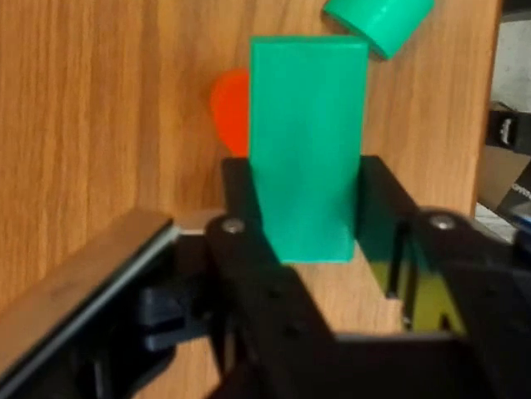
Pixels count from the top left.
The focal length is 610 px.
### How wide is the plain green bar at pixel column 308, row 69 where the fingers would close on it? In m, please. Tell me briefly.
It measures about 0.029 m.

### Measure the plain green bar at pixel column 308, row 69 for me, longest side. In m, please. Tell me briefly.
Approximately 0.061 m.

